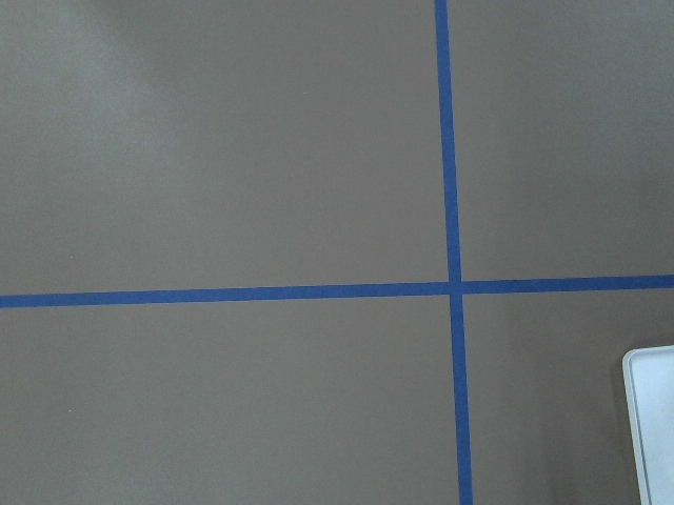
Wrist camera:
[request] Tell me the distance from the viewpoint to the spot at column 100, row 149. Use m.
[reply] I'd estimate 0.405 meters.
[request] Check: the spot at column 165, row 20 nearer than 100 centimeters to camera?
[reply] yes
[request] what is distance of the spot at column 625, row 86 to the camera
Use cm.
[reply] It's 38.5 centimeters away.
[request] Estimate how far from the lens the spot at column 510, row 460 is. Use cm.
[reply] Somewhere near 36.8 centimeters.
